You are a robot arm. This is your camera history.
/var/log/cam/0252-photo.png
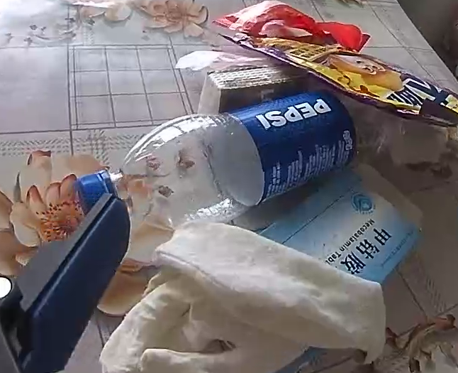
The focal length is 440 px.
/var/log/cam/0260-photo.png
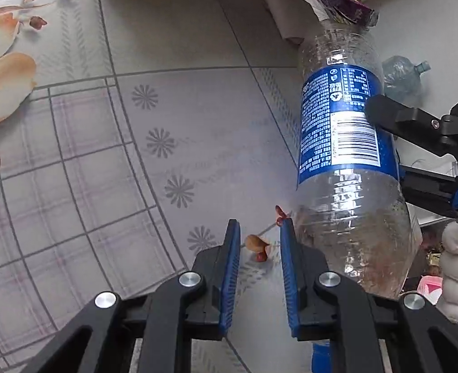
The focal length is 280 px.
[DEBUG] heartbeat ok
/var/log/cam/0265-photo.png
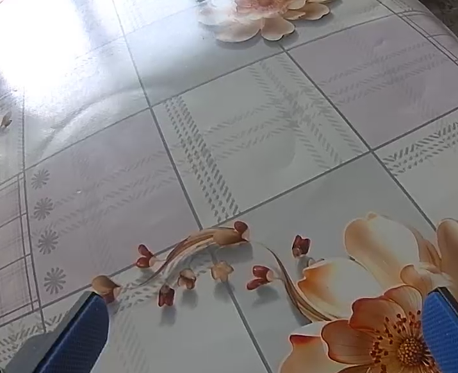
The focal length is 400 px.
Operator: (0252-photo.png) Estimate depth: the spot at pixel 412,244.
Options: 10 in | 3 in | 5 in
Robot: 10 in
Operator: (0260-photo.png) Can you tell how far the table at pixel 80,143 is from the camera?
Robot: 4 in
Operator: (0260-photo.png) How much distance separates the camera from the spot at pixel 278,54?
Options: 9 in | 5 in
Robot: 9 in
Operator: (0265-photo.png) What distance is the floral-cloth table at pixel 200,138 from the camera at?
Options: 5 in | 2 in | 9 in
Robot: 9 in
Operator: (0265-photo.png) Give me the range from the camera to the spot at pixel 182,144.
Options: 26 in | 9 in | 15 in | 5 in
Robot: 9 in
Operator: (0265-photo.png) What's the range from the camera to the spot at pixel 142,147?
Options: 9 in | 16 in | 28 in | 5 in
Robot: 9 in
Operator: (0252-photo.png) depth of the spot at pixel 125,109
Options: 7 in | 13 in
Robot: 13 in
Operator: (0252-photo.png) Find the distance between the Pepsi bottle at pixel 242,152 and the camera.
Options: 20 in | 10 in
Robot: 10 in
